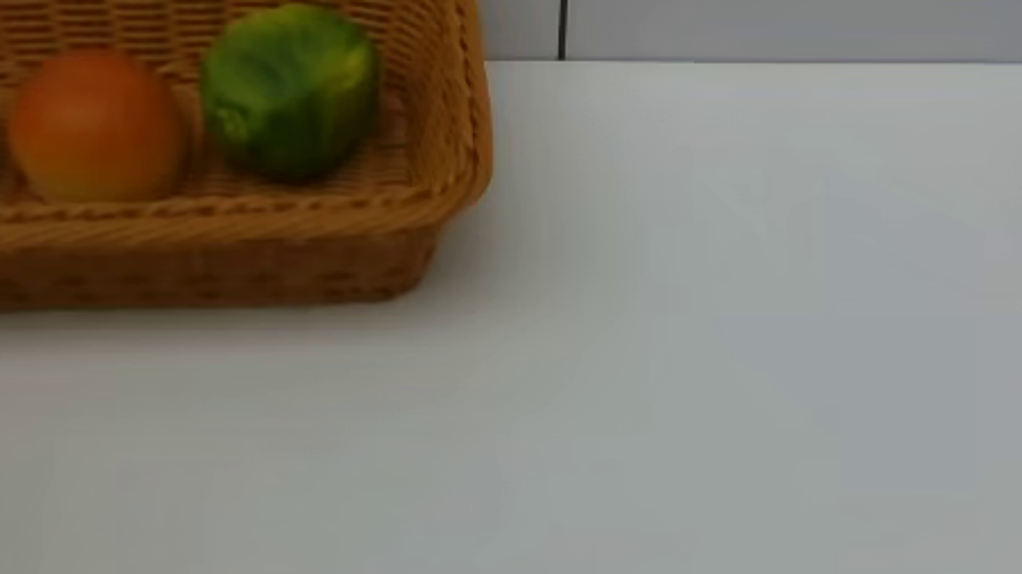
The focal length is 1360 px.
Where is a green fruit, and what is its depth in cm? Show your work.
Pixel: (290, 73)
Opposite edges: (202, 91), (376, 91)
Size in the image = 376 - 202 = 174 px
Actual size ≈ 6.6 cm
Distance = focal length · actual size / size in the image = 1360 · 6.6 / 174 = 51.6 cm
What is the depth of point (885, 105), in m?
0.631
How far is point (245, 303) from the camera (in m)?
0.527
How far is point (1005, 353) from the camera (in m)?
0.525
